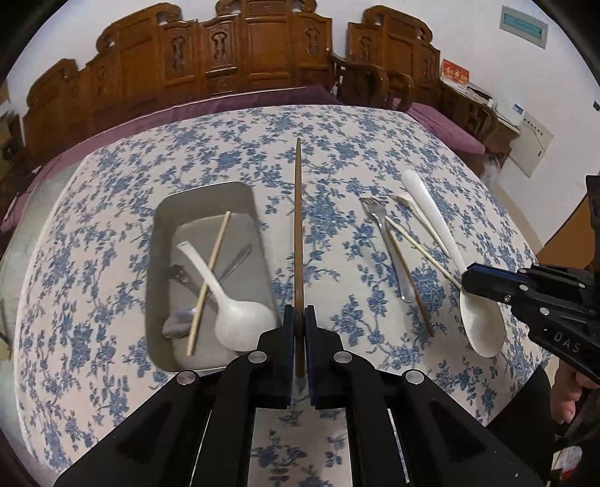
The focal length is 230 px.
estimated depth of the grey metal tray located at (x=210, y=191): 267 millimetres
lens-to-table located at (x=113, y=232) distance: 278 millimetres
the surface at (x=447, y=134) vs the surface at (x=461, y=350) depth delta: 591 millimetres
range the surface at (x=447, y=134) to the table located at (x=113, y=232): 1235 millimetres
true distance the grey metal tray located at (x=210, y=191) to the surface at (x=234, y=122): 327 millimetres
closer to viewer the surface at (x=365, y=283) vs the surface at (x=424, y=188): the surface at (x=424, y=188)
